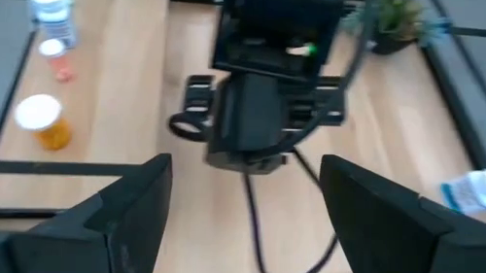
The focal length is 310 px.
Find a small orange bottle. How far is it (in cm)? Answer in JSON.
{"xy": [39, 119], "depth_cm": 34.1}
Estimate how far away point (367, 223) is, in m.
0.08
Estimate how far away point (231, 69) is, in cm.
22.8
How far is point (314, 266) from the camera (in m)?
0.40
